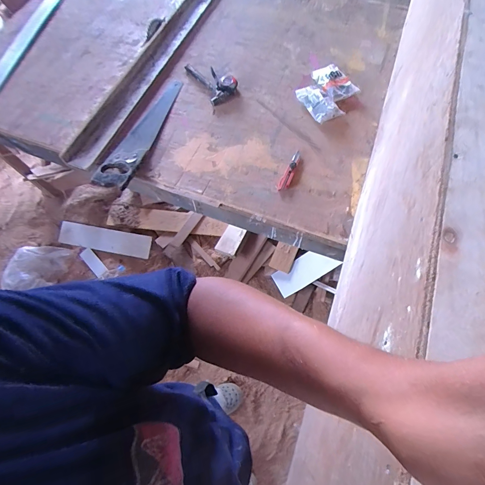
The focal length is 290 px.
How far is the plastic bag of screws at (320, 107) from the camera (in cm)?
104.0
